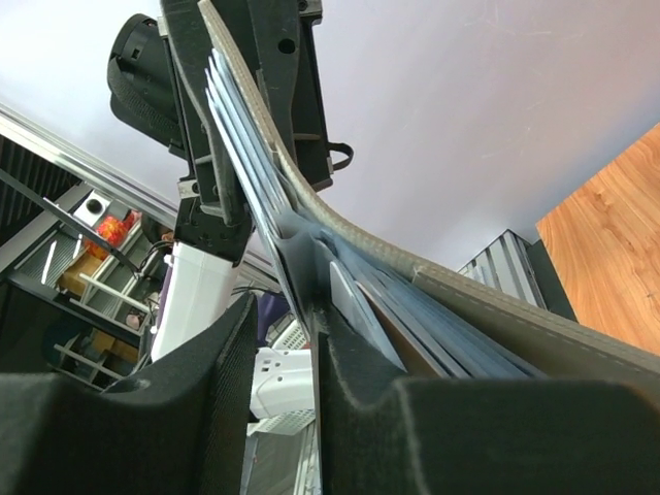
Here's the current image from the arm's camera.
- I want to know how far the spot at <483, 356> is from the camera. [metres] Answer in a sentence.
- The distance from the camera to the spot at <483, 356> comes out to 0.124 m.
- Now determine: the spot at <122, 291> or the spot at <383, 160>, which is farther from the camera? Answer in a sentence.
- Seen from the camera, of the spot at <122, 291> and the spot at <383, 160> the further one is the spot at <122, 291>.
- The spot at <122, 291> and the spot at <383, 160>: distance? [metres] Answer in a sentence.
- The segment joining the spot at <122, 291> and the spot at <383, 160> has a length of 4.097 m.
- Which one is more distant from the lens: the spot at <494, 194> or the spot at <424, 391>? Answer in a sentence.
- In terms of distance to the camera, between the spot at <494, 194> and the spot at <424, 391> the larger belongs to the spot at <494, 194>.
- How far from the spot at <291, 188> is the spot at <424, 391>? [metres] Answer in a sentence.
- Measured in 3D, the distance from the spot at <424, 391> to the spot at <291, 188> is 0.099 m.
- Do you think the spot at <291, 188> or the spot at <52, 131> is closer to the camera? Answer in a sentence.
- Comparing the spot at <291, 188> and the spot at <52, 131>, the smaller distance from the camera belongs to the spot at <291, 188>.
